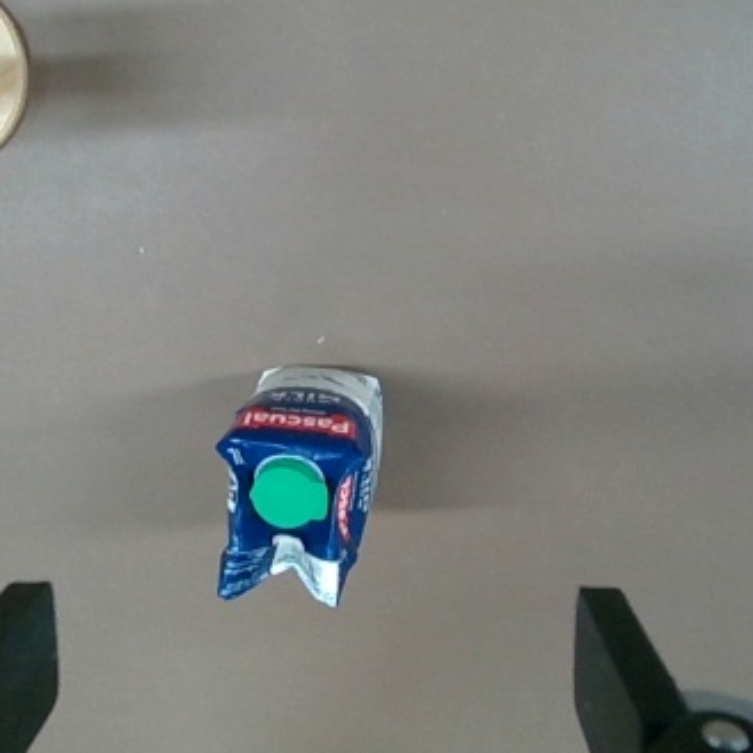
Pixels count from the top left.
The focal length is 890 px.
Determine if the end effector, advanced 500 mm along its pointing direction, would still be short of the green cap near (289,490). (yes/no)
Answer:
no
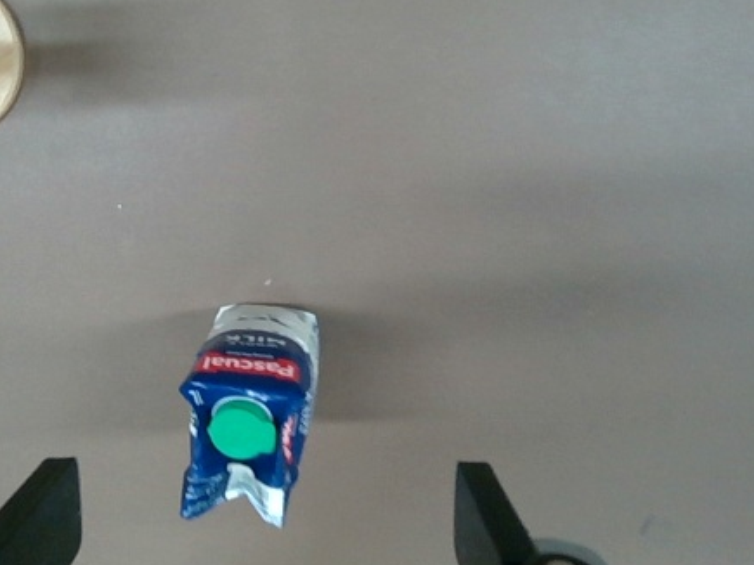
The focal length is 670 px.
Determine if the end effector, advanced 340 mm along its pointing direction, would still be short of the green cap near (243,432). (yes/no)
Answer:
no
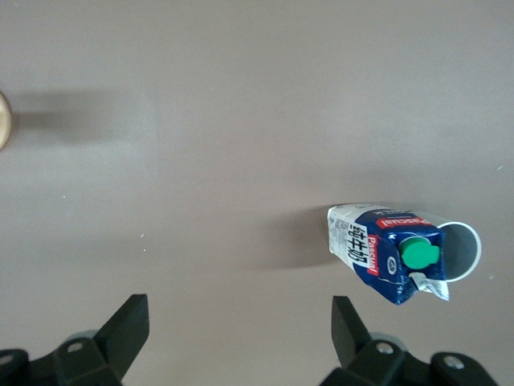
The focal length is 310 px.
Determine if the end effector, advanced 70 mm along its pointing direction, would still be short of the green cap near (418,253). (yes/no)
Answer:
yes
